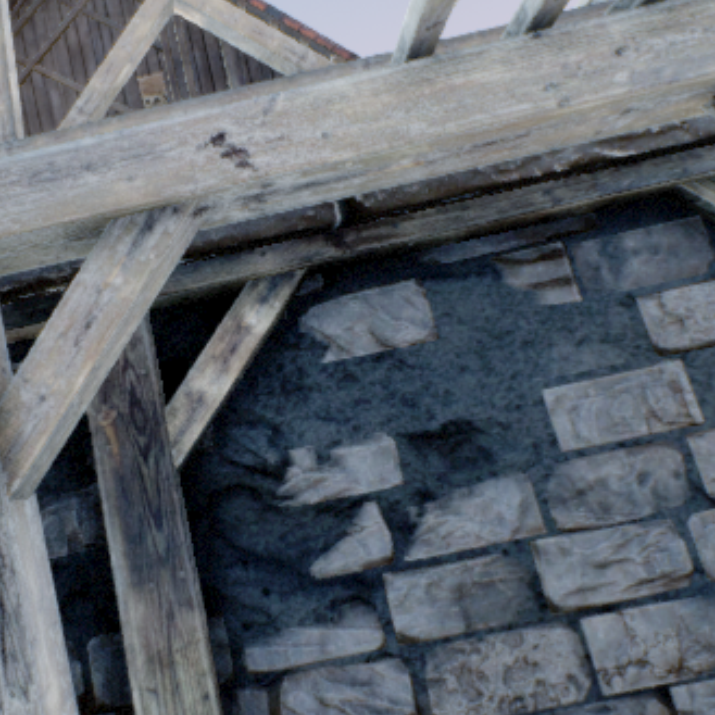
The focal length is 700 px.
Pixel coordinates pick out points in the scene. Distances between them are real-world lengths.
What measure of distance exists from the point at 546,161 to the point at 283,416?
123 centimetres

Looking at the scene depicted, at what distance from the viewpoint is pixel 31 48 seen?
332 inches

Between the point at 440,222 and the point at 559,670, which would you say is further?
the point at 440,222

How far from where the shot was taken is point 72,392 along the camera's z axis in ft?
5.18

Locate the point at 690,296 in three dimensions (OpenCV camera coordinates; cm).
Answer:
(111, -19, 271)

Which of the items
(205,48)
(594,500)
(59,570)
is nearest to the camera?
(59,570)

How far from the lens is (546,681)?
7.35 feet

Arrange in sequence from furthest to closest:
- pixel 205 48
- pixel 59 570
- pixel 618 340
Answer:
pixel 205 48 → pixel 618 340 → pixel 59 570

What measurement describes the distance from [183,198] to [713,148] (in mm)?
1981

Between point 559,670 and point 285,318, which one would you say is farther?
point 285,318

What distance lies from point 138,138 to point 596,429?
5.75 feet

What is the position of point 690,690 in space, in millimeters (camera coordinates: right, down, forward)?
(999, 1036, 2282)

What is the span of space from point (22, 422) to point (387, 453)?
127 cm

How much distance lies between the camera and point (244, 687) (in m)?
2.13

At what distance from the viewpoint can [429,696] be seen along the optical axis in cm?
219

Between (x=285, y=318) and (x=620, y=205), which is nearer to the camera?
(x=285, y=318)

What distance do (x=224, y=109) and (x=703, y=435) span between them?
6.18 feet

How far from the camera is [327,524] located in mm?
2325

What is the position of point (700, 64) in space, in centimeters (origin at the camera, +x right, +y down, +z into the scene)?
(76, -66, 187)

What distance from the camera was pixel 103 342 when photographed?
1608 mm

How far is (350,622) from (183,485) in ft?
2.37

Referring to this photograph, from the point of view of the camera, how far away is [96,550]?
87.0 inches

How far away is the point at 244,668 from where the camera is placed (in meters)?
2.15
